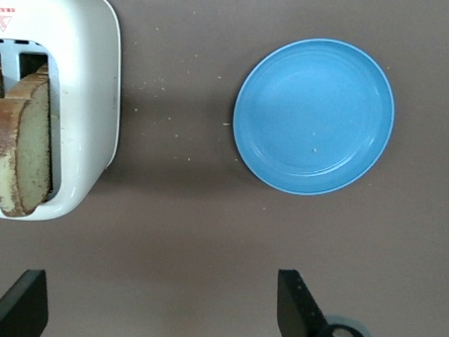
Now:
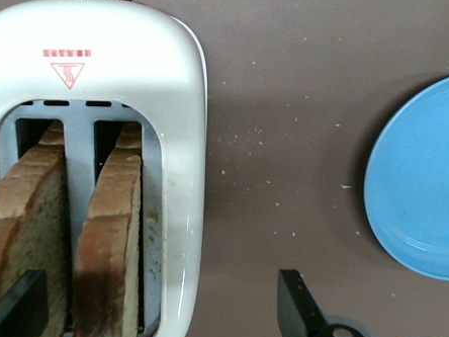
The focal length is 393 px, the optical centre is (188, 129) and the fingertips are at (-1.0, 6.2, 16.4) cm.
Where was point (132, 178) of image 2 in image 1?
[37, 84]
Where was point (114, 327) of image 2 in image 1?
[11, 149]
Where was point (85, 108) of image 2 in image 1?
[13, 45]
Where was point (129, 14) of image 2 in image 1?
out of view
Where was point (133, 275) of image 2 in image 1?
[36, 142]
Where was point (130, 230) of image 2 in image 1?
[29, 108]
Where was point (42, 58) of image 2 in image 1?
out of view
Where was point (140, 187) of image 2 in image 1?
[47, 95]
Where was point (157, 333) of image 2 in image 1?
[58, 192]
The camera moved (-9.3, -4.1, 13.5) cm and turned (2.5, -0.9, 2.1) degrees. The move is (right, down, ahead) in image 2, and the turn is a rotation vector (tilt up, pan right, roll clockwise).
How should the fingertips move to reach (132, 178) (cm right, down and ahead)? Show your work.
In image 1: (37, 84)
Lens distortion: small
Without the rotation = (37, 84) rotated by (-2.5, 0.9, -2.1) degrees = (43, 107)
Shift in x = 43 − 132 = -89 px
Pixels from centre = 43 − 188 = -145 px
Depth = (focal length × move right − pixels from centre × move ahead) ÷ shift = (393 × (-9.3) − (-145) × 13.5) ÷ (-89) = (-3654.9 − (-1957.5)) ÷ (-89) = -1697.4 ÷ (-89) = 19.1 cm
Right of the camera = (x − centre x) × depth ÷ focal length = (132 − 188) × 19.1 ÷ 393 = -2.7 cm
Down from the camera = (y − centre y) × depth ÷ focal length = (178 − 129) × 19.1 ÷ 393 = 2.4 cm
Offset = (right, down, depth) − fingertips = (-2.7, 2.4, 19.1) − (-1.0, 6.2, 16.4) = (-1.7, -3.8, 2.7) cm
Between the fingers? no
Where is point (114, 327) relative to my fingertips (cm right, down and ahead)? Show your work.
In image 1: (11, 149)
Lens distortion: small
Without the rotation = (11, 149) rotated by (-2.5, 0.9, -2.1) degrees = (19, 172)
Shift in y = 172 − 327 = -155 px
Pixels from centre = 172 − 129 = 43 px
Depth = (focal length × move down − pixels from centre × move ahead) ÷ shift = (393 × (-4.1) − 43 × 13.5) ÷ (-155) = (-1611.3 − 580.5) ÷ (-155) = -2191.8 ÷ (-155) = 14.1 cm
Right of the camera = (x − centre x) × depth ÷ focal length = (114 − 188) × 14.1 ÷ 393 = -2.7 cm
Down from the camera = (y − centre y) × depth ÷ focal length = (327 − 129) × 14.1 ÷ 393 = 7.1 cm
Offset = (right, down, depth) − fingertips = (-2.7, 7.1, 14.1) − (-1.0, 6.2, 16.4) = (-1.7, 0.9, -2.3) cm
Between the fingers? yes
